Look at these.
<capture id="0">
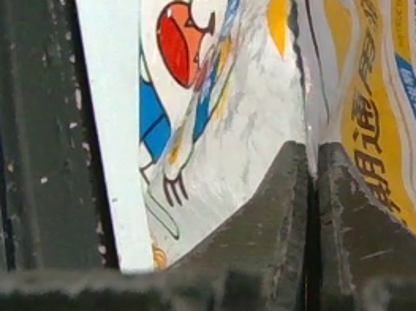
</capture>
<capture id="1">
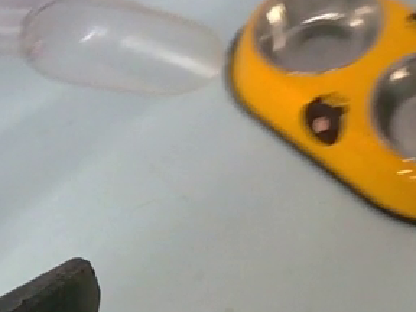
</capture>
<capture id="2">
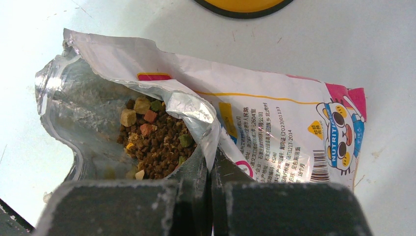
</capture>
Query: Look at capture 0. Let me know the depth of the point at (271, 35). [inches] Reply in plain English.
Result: By my estimate, the point at (271, 35) is 6.3 in from the camera.
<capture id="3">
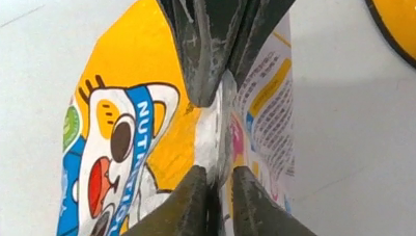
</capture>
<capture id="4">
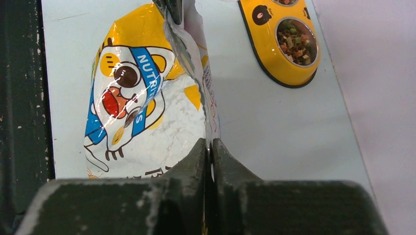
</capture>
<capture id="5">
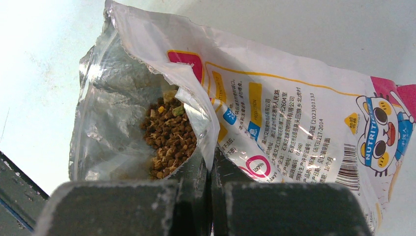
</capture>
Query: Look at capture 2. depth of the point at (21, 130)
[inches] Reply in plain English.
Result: The distance from the camera to the point at (21, 130) comes out to 12.9 in.
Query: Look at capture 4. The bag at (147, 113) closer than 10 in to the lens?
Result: yes
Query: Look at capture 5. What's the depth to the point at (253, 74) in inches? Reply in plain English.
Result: Seen from the camera, the point at (253, 74) lies at a depth of 5.5 in.
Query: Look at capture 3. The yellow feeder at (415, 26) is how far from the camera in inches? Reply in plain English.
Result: In camera coordinates, the yellow feeder at (415, 26) has a depth of 18.7 in.
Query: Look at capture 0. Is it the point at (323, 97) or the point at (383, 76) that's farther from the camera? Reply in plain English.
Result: Looking at the point at (323, 97) and the point at (383, 76), the one further back is the point at (383, 76).
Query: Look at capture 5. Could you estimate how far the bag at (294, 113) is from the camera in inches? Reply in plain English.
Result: The depth of the bag at (294, 113) is 5.8 in.
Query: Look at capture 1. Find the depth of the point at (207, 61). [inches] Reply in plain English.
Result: The point at (207, 61) appears at a camera distance of 15.3 in.
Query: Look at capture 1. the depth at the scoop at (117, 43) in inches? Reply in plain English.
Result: From where the picture was taken, the scoop at (117, 43) is about 15.2 in away.
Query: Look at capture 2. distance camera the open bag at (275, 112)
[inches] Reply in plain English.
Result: Relative to the camera, the open bag at (275, 112) sits at a depth of 6.1 in.
